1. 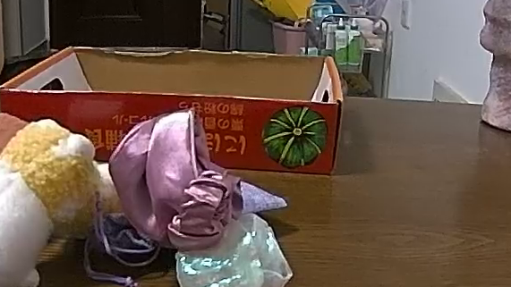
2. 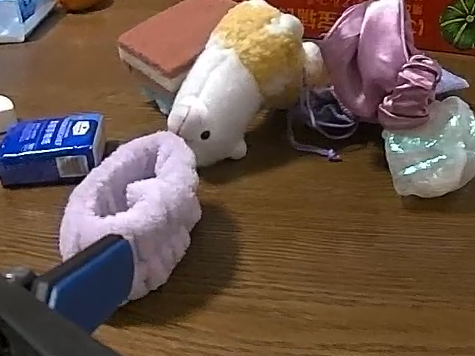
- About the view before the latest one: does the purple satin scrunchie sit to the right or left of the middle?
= left
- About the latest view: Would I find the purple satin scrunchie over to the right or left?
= right
